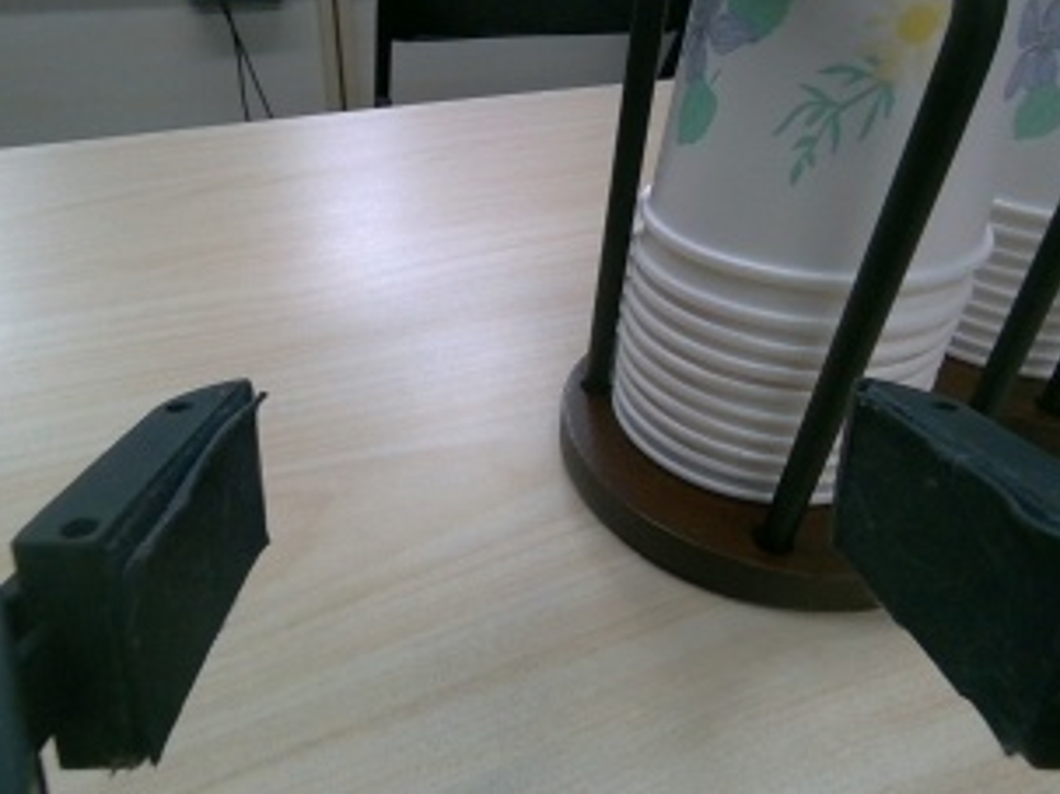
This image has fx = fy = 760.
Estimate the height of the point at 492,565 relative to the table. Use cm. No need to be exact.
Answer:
0 cm.
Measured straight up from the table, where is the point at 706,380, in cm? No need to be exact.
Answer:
4 cm.
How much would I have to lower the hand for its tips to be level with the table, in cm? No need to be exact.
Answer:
6 cm.
